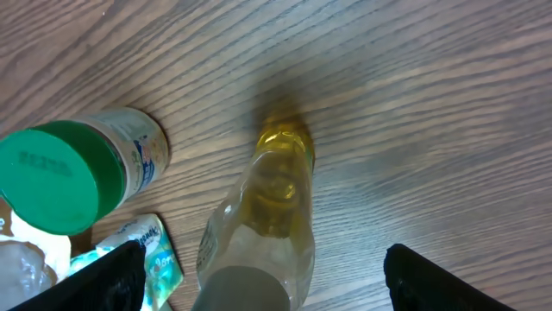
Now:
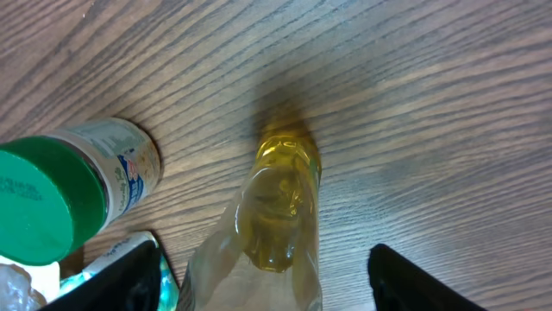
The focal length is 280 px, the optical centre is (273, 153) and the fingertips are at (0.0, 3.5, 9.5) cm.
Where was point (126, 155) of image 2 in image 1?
[141, 140]
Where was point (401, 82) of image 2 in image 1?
[387, 82]
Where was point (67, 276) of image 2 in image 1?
[76, 255]
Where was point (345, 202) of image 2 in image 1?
[335, 189]
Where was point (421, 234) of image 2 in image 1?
[402, 219]
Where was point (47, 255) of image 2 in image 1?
[73, 225]
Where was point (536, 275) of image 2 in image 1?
[501, 255]
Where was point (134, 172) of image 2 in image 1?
[148, 156]
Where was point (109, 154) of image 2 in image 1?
[127, 138]
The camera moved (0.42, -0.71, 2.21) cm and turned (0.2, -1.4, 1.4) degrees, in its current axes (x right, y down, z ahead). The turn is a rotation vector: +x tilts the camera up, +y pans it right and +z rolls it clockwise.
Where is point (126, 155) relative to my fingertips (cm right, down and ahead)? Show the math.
Same point in image 1: (141, 140)
Lens distortion: small
Without the rotation = (141, 140) rotated by (-0.2, 1.4, -1.4) degrees = (149, 144)
Parallax in x = 149 - 126 = 23 px
Pixels from centre = 149 - 273 = -124 px
Depth = (focal length * move right - pixels from centre * move ahead) / parallax = (280 * 0.42 - (-124) * 2.21) / 23 = (117.6 - (-274.04)) / 23 = 391.64 / 23 = 17.0 cm
Right of the camera = (x - centre x) * depth / focal length = (126 - 273) * 17.0 / 280 = -8.9 cm
Down from the camera = (y - centre y) * depth / focal length = (155 - 153) * 17.0 / 280 = 0.1 cm
Offset = (right, down, depth) - fingertips = (-8.9, 0.1, 17.0) - (0.0, 3.5, 9.5) = (-8.9, -3.4, 7.5) cm
Between the fingers? no
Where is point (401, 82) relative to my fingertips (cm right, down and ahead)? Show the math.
Same point in image 1: (387, 82)
Lens distortion: small
Without the rotation = (387, 82) rotated by (-0.2, 1.4, -1.4) degrees = (393, 79)
Parallax in x = 393 - 401 = -8 px, too small to triangulate
Depth by eye ≈ 17.1 cm
Right of the camera = (x - centre x) * depth / focal length = (401 - 273) * 17.1 / 280 = 7.8 cm
Down from the camera = (y - centre y) * depth / focal length = (82 - 153) * 17.1 / 280 = -4.3 cm
Offset = (right, down, depth) - fingertips = (7.8, -4.3, 17.1) - (0.0, 3.5, 9.5) = (7.8, -7.8, 7.6) cm
Between the fingers? no
